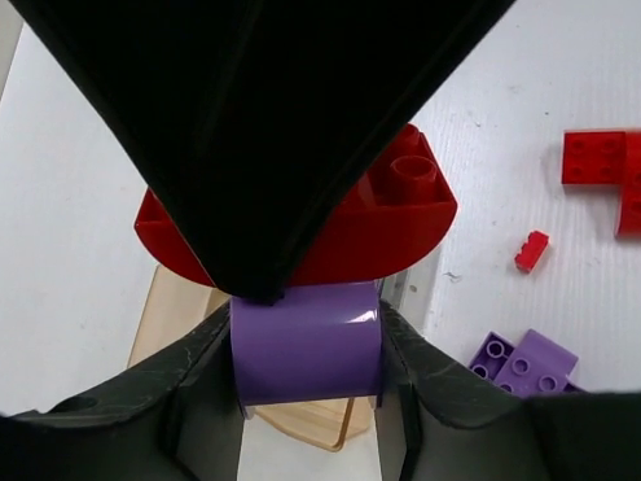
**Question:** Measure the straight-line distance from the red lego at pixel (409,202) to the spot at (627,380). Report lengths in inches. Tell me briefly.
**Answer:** It's about 10.2 inches.

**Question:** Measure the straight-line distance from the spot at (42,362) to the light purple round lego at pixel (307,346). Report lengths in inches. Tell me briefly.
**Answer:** It's about 16.9 inches.

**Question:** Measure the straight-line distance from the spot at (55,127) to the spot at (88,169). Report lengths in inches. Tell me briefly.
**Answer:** It's about 3.0 inches.

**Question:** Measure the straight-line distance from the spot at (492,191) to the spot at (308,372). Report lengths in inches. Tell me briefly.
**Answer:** It's about 10.5 inches.

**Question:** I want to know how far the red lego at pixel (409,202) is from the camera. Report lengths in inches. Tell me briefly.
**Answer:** The camera is 4.0 inches from the red lego at pixel (409,202).

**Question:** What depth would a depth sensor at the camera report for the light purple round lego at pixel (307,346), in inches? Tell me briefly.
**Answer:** About 4.3 inches.

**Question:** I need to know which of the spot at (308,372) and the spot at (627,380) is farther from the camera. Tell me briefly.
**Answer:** The spot at (627,380), I'd say.

